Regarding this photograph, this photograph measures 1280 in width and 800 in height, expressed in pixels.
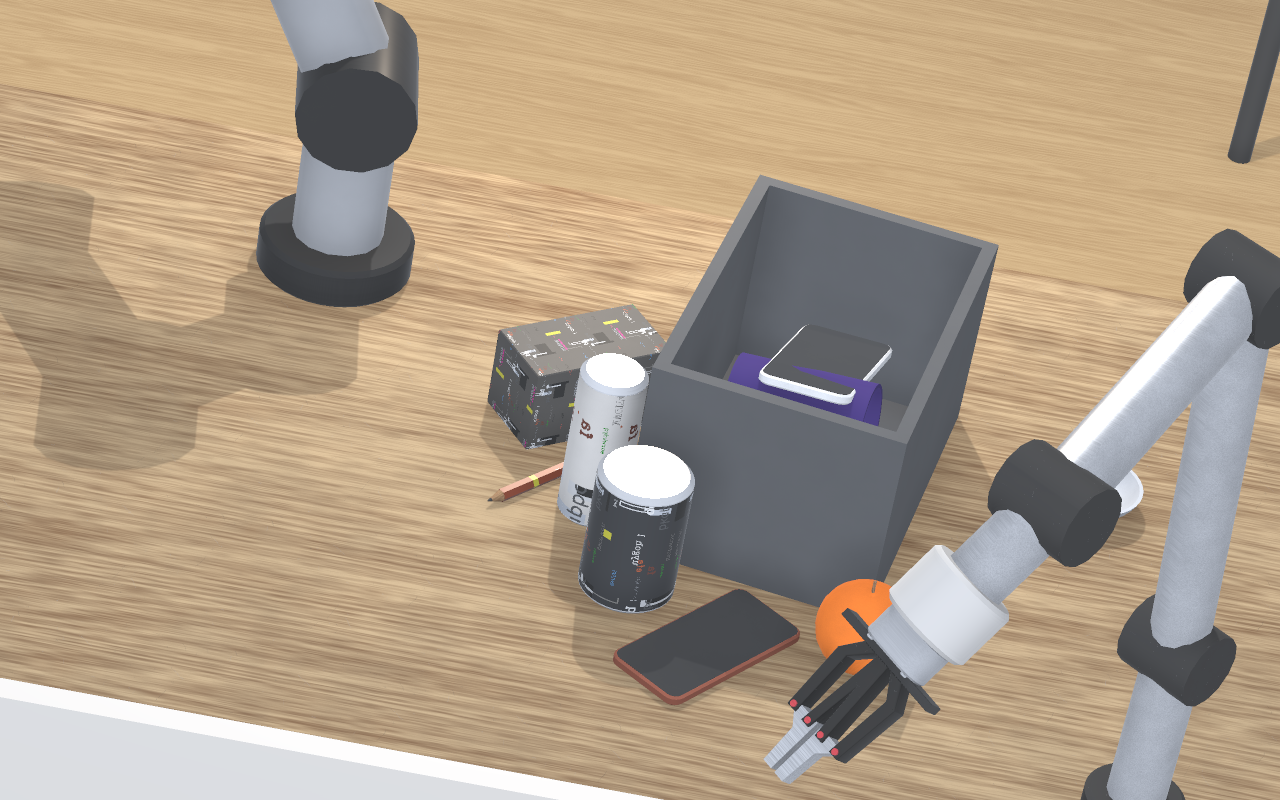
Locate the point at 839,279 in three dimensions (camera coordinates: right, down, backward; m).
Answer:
(0.161, -0.097, -3.728)

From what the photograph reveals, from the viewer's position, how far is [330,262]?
375.8 cm

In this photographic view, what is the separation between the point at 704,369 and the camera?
3653 mm

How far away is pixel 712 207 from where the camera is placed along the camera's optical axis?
526.4cm

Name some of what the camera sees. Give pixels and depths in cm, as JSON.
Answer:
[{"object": "box", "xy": [555, 364], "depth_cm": 362.5}, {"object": "phone", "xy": [826, 358], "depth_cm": 364.0}]

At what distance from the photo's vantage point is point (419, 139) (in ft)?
17.345

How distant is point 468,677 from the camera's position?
11.187 feet

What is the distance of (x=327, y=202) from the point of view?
374.1 cm

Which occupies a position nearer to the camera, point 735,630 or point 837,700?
point 837,700

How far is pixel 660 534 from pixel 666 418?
3.68 inches

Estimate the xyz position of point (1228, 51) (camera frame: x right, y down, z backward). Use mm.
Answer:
(728, -431, -5730)

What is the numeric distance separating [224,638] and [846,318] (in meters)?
0.631

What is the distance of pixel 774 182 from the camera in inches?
145.84

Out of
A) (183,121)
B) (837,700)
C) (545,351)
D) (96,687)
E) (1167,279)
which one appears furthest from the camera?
(1167,279)

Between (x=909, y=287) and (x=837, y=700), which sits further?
(x=909, y=287)

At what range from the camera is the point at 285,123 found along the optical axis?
5.271 meters

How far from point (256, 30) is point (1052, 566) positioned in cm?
203.3

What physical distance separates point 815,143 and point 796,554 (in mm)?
1934
